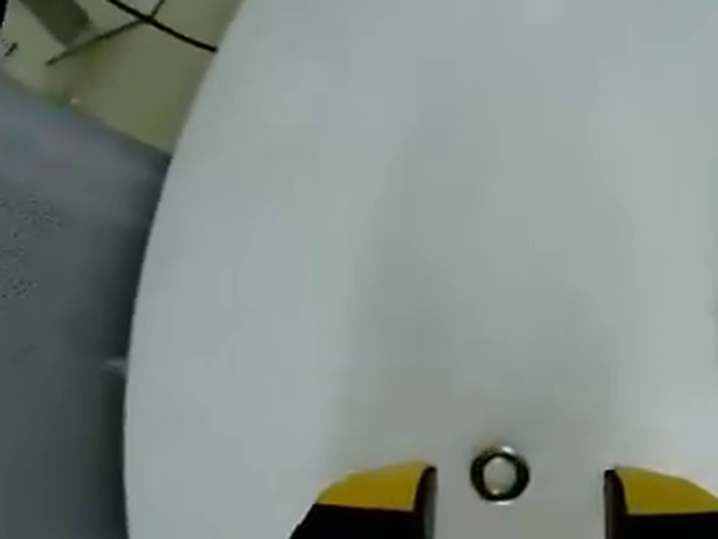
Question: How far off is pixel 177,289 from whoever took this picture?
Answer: Pixel 177,289 sits about 7.7 inches away.

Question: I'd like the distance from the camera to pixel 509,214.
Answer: Looks like 6.1 inches.

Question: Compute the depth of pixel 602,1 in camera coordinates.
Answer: Its depth is about 6.9 inches.

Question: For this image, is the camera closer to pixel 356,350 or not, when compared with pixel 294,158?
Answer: Yes.

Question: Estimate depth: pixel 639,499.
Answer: I'd estimate 2.8 inches.

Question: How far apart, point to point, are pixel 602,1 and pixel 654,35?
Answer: The distance is about 1.3 inches.

